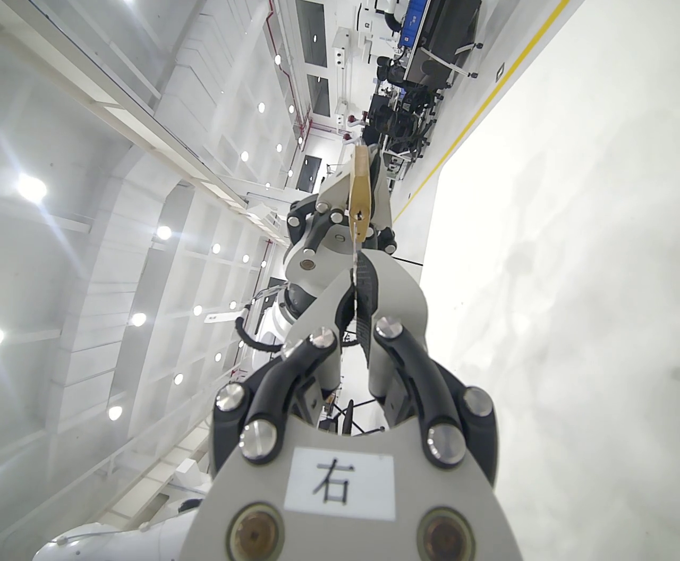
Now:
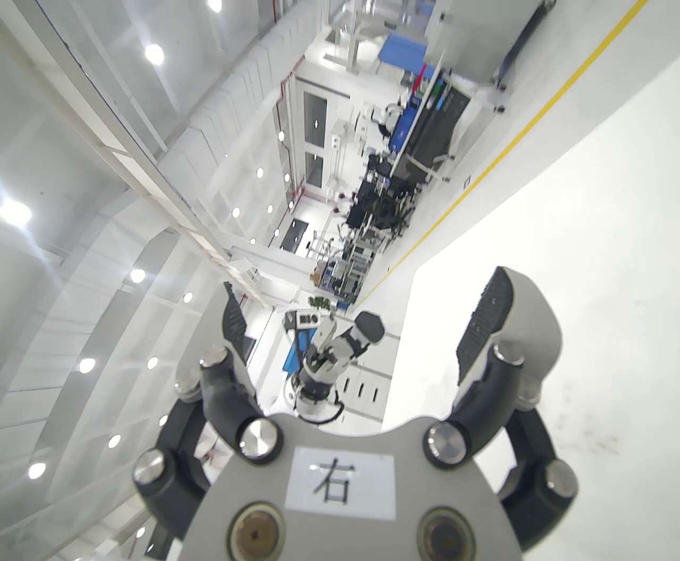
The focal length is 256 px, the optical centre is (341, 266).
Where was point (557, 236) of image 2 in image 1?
out of view
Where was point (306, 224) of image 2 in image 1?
[319, 160]
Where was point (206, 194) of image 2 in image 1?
[211, 139]
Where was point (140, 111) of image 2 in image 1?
[122, 56]
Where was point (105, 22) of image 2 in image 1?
out of view
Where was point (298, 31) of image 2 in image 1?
out of view
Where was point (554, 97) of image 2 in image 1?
out of view
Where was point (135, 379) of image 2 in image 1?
[186, 325]
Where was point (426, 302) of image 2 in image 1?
[462, 198]
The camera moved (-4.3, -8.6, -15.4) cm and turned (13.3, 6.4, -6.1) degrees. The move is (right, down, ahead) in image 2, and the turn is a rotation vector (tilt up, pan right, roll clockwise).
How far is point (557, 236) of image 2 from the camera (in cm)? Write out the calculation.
Same point in image 1: out of view, so can't triangulate
Depth by eye: about 32.2 cm
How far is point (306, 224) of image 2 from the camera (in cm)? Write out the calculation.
Same point in image 1: (319, 160)
Lens distortion: small
Corrected for the turn = (319, 160) rotated by (-13.3, -6.4, 6.1) degrees = (300, 221)
Disparity in x = 300 - 306 = -6 px, too small to triangulate
Depth by eye: about 649.9 cm
